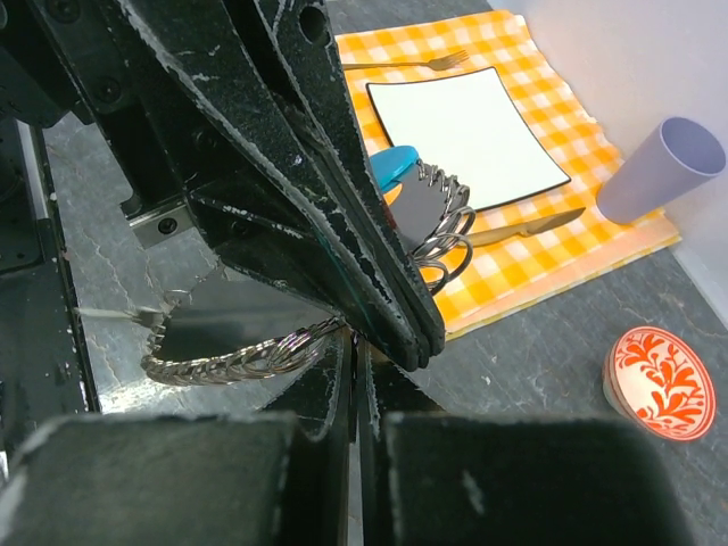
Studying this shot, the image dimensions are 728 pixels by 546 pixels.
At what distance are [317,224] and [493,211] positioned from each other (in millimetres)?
495

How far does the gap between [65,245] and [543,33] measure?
75.5 cm

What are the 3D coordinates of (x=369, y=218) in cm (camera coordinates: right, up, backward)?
(0.2, 1.2, -10.1)

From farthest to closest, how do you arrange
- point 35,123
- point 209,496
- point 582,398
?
point 582,398 > point 35,123 > point 209,496

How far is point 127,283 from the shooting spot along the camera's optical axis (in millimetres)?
428

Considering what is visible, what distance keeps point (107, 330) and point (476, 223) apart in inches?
16.29

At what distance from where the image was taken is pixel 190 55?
9.0 cm

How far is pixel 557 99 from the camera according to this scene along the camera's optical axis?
2.250 ft

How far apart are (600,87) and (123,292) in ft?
2.302

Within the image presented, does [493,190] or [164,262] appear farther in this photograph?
[493,190]

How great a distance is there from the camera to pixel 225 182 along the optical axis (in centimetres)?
12.5

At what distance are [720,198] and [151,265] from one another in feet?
2.247

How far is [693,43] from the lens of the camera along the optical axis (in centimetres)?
54.2

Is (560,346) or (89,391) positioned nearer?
(89,391)

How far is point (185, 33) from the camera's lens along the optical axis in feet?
0.293

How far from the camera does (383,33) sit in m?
0.665

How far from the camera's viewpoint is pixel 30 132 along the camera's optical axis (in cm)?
47.3

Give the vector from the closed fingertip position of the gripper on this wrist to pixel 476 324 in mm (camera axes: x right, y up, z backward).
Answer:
(126, -35, -337)

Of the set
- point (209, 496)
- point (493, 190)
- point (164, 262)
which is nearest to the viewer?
point (209, 496)

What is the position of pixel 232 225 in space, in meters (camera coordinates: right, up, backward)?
(-0.040, 0.015, -0.137)

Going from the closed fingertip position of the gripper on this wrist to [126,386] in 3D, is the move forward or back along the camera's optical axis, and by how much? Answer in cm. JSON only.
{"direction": "forward", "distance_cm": 24.1}

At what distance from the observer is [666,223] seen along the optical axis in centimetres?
61.7

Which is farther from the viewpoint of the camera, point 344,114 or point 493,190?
point 493,190

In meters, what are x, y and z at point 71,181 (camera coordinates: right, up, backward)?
(-0.305, 0.097, -0.461)

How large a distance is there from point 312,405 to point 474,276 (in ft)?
1.473

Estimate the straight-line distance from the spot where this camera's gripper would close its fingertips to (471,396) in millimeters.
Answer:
341

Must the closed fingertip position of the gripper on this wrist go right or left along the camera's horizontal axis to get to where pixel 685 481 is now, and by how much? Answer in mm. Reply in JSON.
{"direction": "right", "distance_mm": 25}
